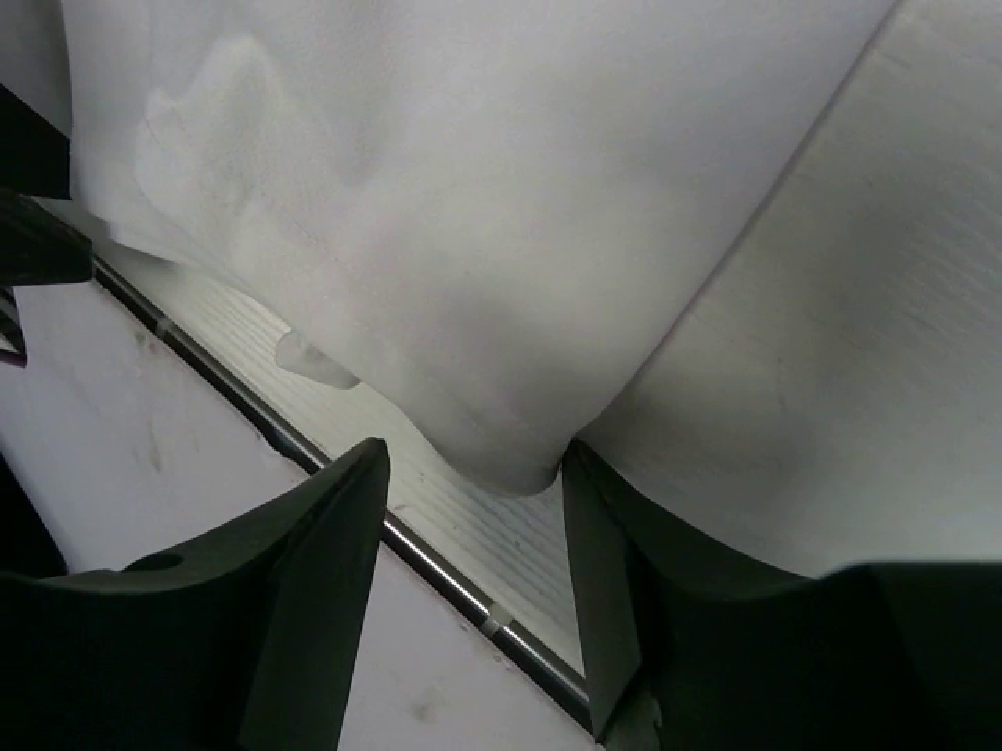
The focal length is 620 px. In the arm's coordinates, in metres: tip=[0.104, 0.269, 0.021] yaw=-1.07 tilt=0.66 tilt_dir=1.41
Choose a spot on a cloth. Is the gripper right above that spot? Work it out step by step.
Cloth: pixel (481, 196)
Going straight down, the gripper lands at: (475, 453)
Offset right in the image ~ -0.003 m
Offset up in the image ~ 0.059 m
Image right, in the arm's axes = (cos(yaw), sin(yaw)) = (cos(-1.07), sin(-1.07)) = (0.480, -0.877)
Image up, in the arm's axes = (-sin(yaw), cos(yaw)) = (0.877, 0.480)
Move = offset right * image right + offset up * image up = -0.003 * (0.480, -0.877) + 0.059 * (0.877, 0.480) = (0.050, 0.031) m
Goal = tip + move = (0.104, 0.269) + (0.050, 0.031) = (0.154, 0.300) m
Distance to move = sqrt(0.050**2 + 0.031**2) = 0.059 m
Lined up (within 0.02 m)? 0.059 >= 0.02, so no
